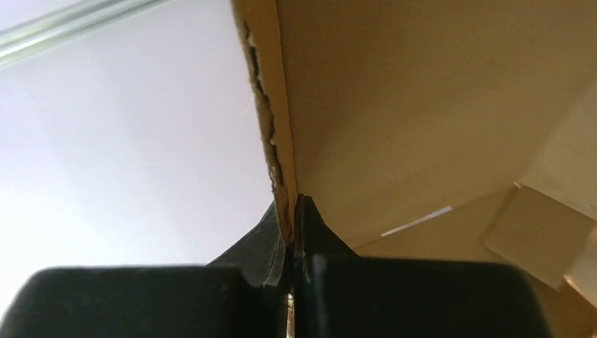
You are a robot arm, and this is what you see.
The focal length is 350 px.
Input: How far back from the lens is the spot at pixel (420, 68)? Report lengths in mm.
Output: Estimated at 141 mm.
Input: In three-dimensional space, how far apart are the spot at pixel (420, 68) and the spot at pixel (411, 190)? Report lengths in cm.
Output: roughly 8.6 cm
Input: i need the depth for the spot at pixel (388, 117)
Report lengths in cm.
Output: It's roughly 15.6 cm from the lens.
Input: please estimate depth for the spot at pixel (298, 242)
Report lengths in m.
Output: About 0.094 m.
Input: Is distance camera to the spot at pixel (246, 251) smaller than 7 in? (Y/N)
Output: Y
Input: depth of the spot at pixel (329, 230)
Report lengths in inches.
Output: 4.0 in or so.
